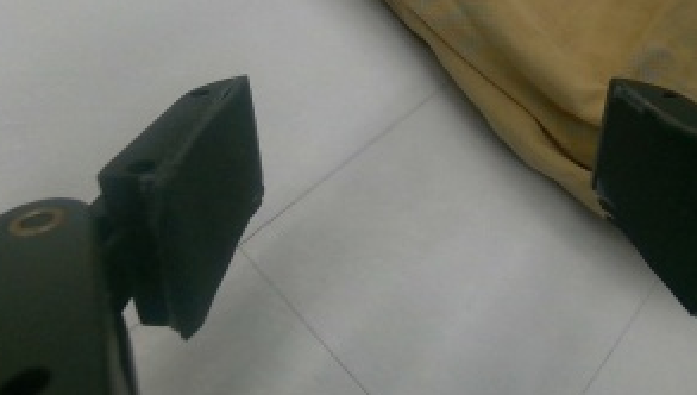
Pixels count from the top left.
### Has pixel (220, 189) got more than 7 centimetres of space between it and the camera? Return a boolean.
true

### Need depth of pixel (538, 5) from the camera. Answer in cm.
about 17.5 centimetres

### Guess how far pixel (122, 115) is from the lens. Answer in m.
about 0.151 metres

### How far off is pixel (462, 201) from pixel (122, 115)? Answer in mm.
about 102 millimetres

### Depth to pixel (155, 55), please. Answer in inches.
about 6.3 inches

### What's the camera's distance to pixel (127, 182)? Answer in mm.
about 75 millimetres

